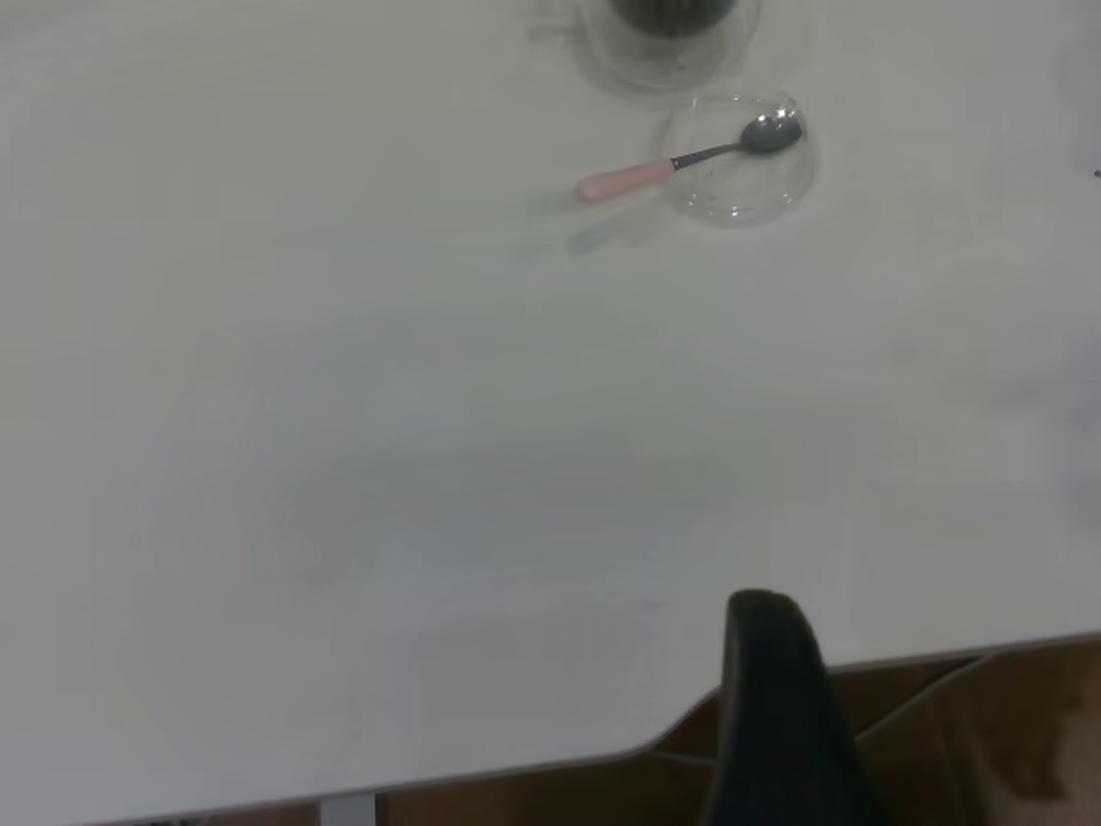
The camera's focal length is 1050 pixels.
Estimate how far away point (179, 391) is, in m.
0.530
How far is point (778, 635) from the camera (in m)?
0.110
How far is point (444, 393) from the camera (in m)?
0.525
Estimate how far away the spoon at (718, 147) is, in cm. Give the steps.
Physical span: about 13.0 cm
Opposite edges: (577, 187), (801, 125)
Span in pixels = sqrt((801 - 577)^2 + (187 - 125)^2) = 232 px
Distance = focal length * physical span / span in pixels = 1050 * 13.0 / 232 = 58.8 cm
